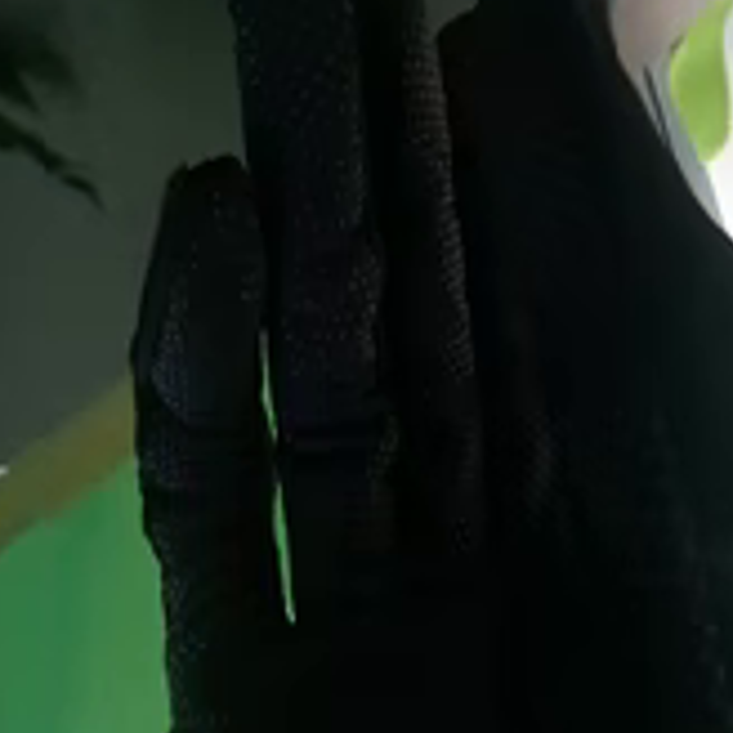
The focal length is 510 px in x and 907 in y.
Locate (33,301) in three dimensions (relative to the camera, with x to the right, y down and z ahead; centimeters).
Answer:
(-12.6, -1.4, 20.1)

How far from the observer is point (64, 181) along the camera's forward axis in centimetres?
16.6

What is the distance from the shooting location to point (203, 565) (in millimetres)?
85

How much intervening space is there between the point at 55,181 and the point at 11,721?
1.25 meters

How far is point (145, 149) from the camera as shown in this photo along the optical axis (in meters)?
0.18

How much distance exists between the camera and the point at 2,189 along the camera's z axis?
0.15m

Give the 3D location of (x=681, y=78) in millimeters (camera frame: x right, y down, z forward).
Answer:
(1759, -905, 2640)

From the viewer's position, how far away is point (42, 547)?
115.0cm

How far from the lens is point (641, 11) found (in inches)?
14.34

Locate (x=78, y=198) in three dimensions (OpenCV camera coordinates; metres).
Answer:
(-0.096, -0.032, 0.175)

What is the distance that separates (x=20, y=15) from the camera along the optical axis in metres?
0.12

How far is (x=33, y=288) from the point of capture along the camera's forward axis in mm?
196

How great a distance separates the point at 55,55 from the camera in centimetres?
13.4
